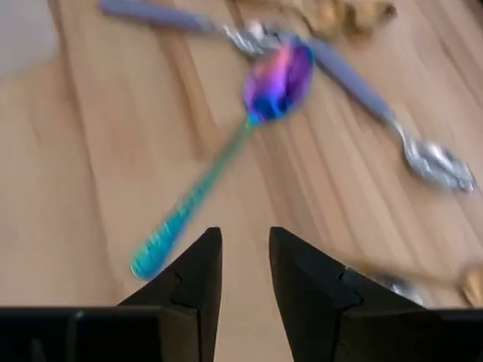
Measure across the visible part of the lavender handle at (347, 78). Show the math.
True size ≈ 9.2 cm
Endpoints: (311, 42), (389, 120)
Apparent size = √((389 - 311)² + (120 - 42)²) = 110 px
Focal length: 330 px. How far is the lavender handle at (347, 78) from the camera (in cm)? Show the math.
Distance from the camera = focal length × true size / apparent size = 330 × 9.2 / 110 = 27.6 cm
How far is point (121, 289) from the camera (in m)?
0.203
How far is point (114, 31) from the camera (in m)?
0.264
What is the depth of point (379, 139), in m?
0.259
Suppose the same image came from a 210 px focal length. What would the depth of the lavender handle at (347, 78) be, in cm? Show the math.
Distance from the camera = focal length × true size / apparent size = 210 × 9.2 / 110 = 17.6 cm
